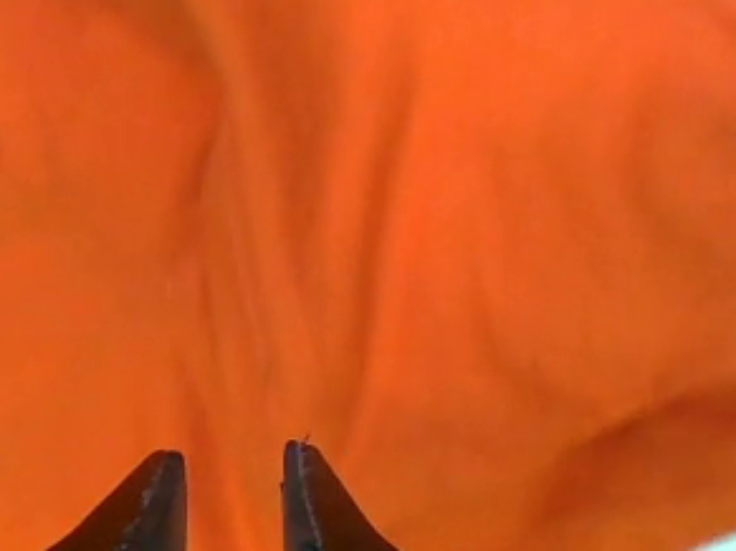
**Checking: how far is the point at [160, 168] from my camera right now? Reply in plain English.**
Estimated at 0.235 metres.

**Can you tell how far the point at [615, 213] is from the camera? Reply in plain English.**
The point at [615, 213] sits about 0.225 metres away.

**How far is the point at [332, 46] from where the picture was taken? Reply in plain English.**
The depth is 0.223 metres.

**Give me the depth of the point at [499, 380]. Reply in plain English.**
I'd estimate 0.234 metres.

